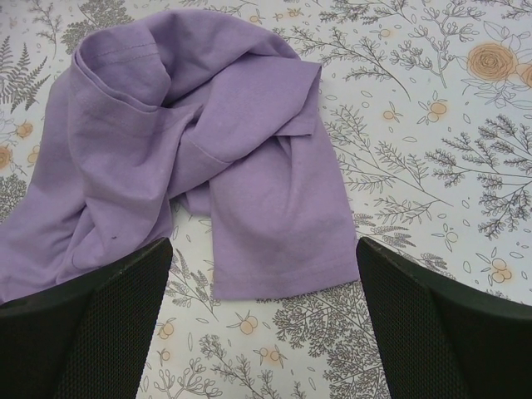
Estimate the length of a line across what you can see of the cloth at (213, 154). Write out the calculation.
Actual span ≈ 24.0 cm
Opposite edges: (39, 156), (333, 153)
Span in pixels = √((333 − 39)² + (156 − 153)²) = 294 px
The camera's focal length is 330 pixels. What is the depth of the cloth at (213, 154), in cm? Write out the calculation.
Distance = focal length × actual span / span in pixels = 330 × 24.0 / 294 = 26.9 cm
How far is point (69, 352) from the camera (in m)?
0.07
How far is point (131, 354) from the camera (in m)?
0.10
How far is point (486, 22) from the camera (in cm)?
29.8
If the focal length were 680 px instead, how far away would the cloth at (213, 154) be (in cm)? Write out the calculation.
Distance = focal length × actual span / span in pixels = 680 × 24.0 / 294 = 55.5 cm
